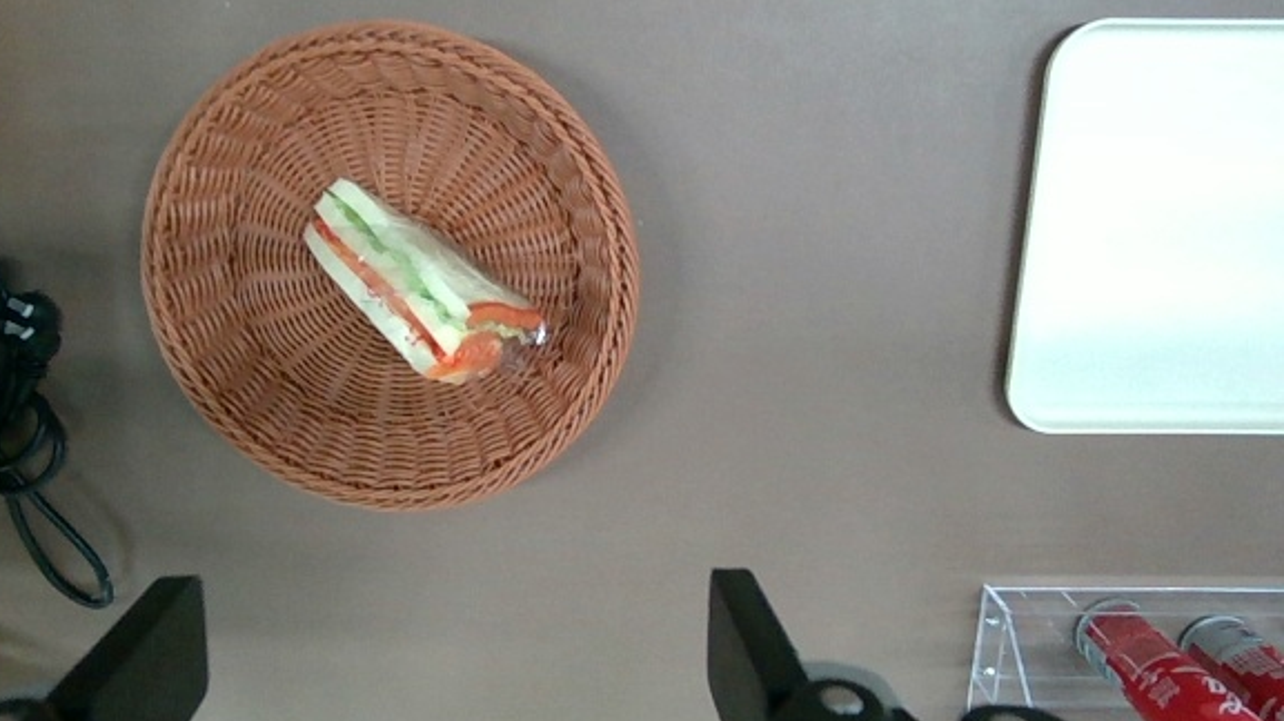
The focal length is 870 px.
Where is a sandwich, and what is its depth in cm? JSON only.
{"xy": [421, 281], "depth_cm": 48.6}
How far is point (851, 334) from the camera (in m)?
0.57
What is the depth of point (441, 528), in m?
0.60
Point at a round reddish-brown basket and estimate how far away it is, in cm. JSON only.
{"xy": [225, 370], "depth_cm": 54.5}
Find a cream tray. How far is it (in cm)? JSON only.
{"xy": [1171, 225], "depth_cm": 55.7}
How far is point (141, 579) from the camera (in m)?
0.61
